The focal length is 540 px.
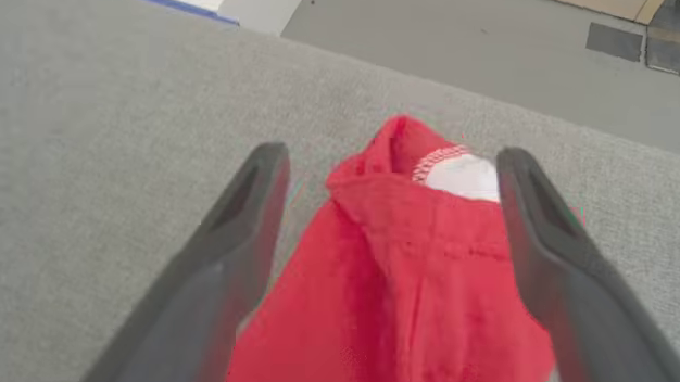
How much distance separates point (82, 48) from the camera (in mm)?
269

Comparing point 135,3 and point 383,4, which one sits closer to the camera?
point 135,3

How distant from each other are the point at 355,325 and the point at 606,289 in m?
0.131

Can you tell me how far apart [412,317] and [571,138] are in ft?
0.396

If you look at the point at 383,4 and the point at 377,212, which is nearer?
the point at 377,212

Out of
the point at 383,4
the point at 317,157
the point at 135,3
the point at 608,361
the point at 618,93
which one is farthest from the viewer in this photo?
the point at 383,4

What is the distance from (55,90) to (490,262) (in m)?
0.211

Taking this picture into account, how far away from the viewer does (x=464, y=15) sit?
73.6 centimetres

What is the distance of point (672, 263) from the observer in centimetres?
20.7

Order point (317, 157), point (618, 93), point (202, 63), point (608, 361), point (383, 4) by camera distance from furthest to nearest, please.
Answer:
1. point (383, 4)
2. point (618, 93)
3. point (202, 63)
4. point (317, 157)
5. point (608, 361)

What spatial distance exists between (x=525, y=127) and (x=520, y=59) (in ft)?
1.658

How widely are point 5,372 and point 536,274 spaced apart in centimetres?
19.0

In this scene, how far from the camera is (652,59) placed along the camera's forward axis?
26.70 inches

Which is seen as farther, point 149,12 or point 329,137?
point 149,12

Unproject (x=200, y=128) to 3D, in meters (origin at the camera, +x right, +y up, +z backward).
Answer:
(-0.062, 0.028, -0.242)

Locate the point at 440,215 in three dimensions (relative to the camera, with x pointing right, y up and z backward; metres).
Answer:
(0.038, -0.009, -0.201)

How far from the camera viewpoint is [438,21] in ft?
2.415

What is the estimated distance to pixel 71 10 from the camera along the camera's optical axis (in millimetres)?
284

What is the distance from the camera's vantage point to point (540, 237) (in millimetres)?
84

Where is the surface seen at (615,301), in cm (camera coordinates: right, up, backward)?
(3.7, -1.5, -7.3)

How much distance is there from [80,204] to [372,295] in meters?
0.123

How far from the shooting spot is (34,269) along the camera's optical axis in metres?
0.214

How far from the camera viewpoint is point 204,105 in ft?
0.818
